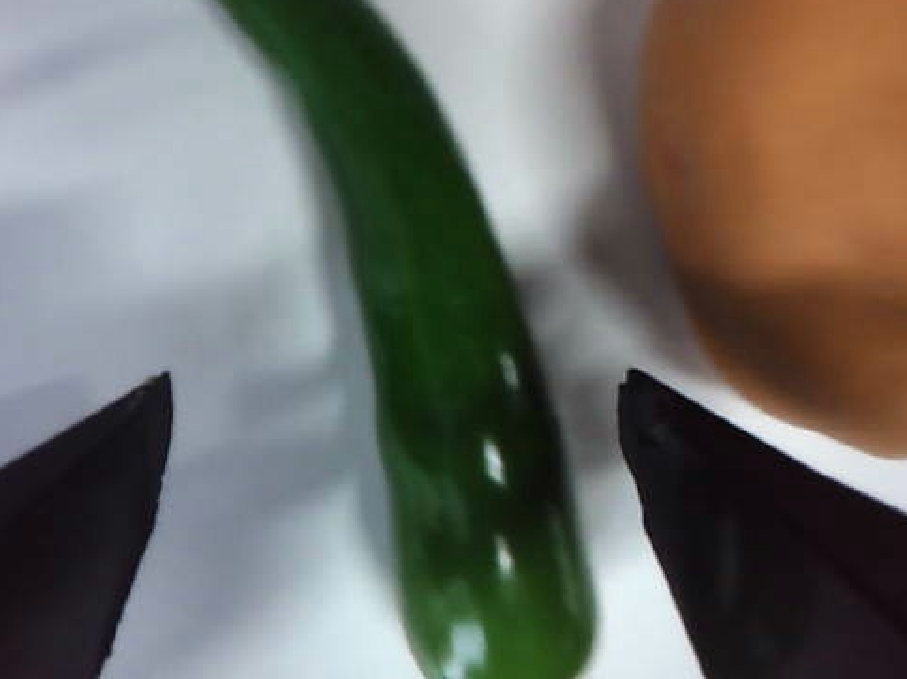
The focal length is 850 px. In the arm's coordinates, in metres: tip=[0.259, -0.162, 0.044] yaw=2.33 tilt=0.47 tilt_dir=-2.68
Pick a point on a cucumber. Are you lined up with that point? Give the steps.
Cucumber: pixel (421, 323)
Where the gripper would land: (396, 402)
Offset right in the picture: about 0.003 m
Offset up in the picture: about 0.012 m
Picture right, in the arm's axes = (cos(yaw), sin(yaw)) = (cos(2.33), sin(2.33)) = (-0.688, 0.725)
Picture up, in the arm's axes = (-sin(yaw), cos(yaw)) = (-0.725, -0.688)
Move = offset right * picture right + offset up * picture up = 0.003 * (-0.688, 0.725) + 0.012 * (-0.725, -0.688) = (-0.011, -0.006) m
New position = tip + move = (0.259, -0.162) + (-0.011, -0.006) = (0.248, -0.168) m
Distance to move = sqrt((-0.011)^2 + (-0.006)^2) = 0.013 m
Lined up (within 0.02 m)? 0.013 < 0.02, so yes
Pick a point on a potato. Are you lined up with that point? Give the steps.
Potato: pixel (825, 145)
Where the gripper would land: (396, 402)
Offset right in the picture: about 0.053 m
Offset up in the picture: about 0.035 m
Picture right, in the arm's axes = (cos(yaw), sin(yaw)) = (cos(2.33), sin(2.33)) = (-0.688, 0.725)
Picture up, in the arm's axes = (-sin(yaw), cos(yaw)) = (-0.725, -0.688)
Move = offset right * picture right + offset up * picture up = 0.053 * (-0.688, 0.725) + 0.035 * (-0.725, -0.688) = (-0.062, 0.014) m
New position = tip + move = (0.259, -0.162) + (-0.062, 0.014) = (0.197, -0.148) m
Distance to move = sqrt((-0.062)^2 + 0.014^2) = 0.064 m
Lined up (within 0.02 m)? 0.064 >= 0.02, so no
